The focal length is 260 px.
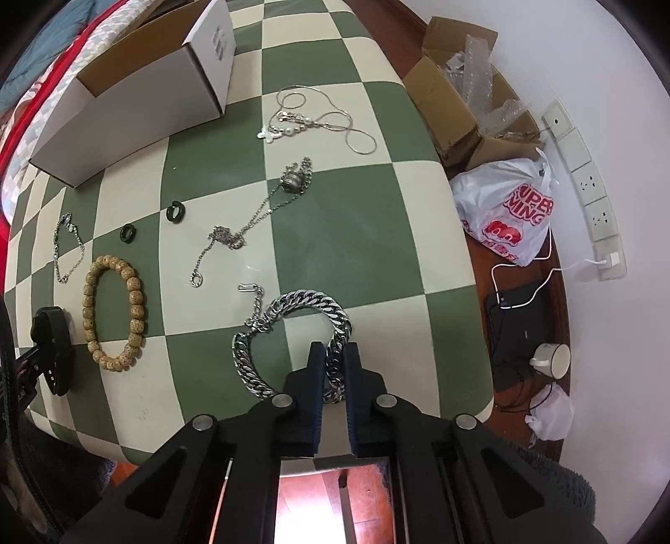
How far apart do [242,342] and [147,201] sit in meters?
0.12

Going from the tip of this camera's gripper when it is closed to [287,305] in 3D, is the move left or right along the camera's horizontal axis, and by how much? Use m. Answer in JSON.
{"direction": "left", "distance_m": 0.025}

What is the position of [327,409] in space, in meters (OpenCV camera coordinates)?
(-0.003, 0.066, 0.125)

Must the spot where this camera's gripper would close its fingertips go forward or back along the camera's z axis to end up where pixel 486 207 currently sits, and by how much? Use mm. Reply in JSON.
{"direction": "forward", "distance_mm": 353}

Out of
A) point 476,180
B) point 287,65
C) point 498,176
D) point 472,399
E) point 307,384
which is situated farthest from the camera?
point 476,180

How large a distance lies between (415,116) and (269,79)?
11.6cm

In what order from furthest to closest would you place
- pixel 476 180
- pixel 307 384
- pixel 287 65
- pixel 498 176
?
pixel 476 180 > pixel 498 176 > pixel 287 65 > pixel 307 384

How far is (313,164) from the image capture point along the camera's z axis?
142 millimetres

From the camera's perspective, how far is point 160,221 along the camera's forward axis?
137 mm

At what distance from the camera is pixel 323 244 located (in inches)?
5.35

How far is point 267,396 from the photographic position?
124mm

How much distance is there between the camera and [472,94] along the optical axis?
50.8 cm

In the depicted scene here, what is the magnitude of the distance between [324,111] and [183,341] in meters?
0.17

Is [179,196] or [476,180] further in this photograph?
[476,180]

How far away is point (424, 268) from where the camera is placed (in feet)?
0.44

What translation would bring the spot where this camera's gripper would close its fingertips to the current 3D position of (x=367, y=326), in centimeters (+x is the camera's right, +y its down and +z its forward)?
(1.7, -1.5, 0.2)

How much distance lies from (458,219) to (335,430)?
0.14 m

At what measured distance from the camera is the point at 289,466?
121 millimetres

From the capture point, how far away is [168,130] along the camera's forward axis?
0.14 m

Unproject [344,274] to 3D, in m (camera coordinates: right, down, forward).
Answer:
(0.006, -0.005, 0.134)

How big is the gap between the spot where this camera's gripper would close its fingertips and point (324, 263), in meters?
0.05

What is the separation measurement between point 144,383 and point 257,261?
113 millimetres

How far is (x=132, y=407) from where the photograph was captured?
12.2 cm

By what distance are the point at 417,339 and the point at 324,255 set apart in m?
0.07

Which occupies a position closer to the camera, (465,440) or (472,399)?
(465,440)

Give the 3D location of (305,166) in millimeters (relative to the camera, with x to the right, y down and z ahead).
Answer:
(-17, -70, 141)

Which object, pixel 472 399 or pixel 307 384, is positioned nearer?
pixel 307 384
